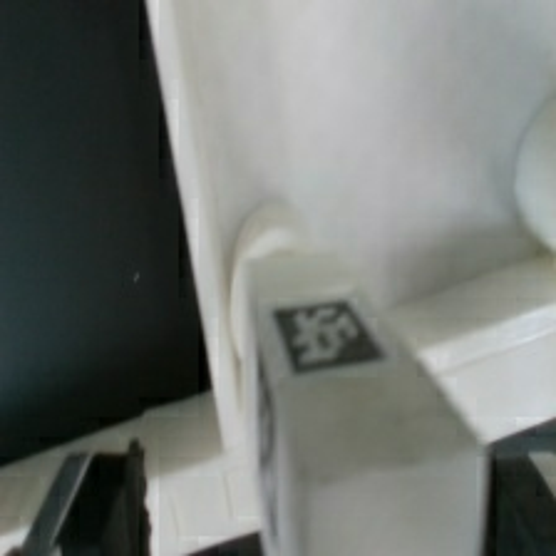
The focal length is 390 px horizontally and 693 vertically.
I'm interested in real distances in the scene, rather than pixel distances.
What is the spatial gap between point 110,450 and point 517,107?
0.580 ft

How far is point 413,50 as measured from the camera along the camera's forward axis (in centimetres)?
14.5

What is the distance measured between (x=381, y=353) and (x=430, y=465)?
2.1cm

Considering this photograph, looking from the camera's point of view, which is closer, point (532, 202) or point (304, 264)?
point (304, 264)

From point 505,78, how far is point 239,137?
101 millimetres

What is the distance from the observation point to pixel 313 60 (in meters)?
0.14

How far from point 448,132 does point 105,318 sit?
0.461 feet

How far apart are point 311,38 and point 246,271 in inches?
2.32

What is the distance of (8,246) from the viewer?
149mm

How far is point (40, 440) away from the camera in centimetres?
16.4

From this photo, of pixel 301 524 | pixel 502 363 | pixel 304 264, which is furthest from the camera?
pixel 502 363

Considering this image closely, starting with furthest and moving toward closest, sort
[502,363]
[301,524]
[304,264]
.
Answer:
1. [502,363]
2. [304,264]
3. [301,524]

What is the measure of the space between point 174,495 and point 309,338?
0.258ft

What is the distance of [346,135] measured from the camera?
0.488ft

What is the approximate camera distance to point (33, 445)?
164mm

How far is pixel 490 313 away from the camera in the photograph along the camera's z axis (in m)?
0.14

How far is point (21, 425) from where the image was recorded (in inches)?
6.39

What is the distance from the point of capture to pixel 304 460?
0.213 ft

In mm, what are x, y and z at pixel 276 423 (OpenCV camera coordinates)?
(-1, 16, 76)

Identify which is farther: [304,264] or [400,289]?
[400,289]

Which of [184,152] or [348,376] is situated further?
[184,152]

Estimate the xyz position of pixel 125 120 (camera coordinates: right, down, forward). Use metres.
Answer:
(-0.057, -0.032, 0.144)

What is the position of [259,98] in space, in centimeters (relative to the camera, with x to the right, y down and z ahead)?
(-0.8, -3.6, 14.4)
